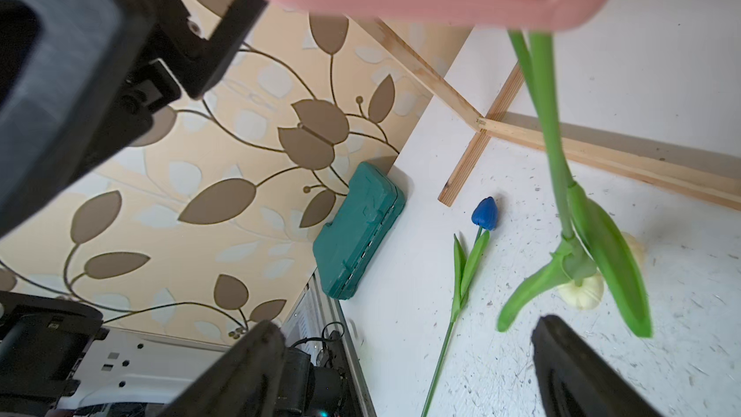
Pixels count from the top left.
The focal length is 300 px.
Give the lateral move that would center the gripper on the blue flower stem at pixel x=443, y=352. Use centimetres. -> Best guess: 5.3 centimetres right.
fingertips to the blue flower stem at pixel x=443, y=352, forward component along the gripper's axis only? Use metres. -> 0.187 metres or so.
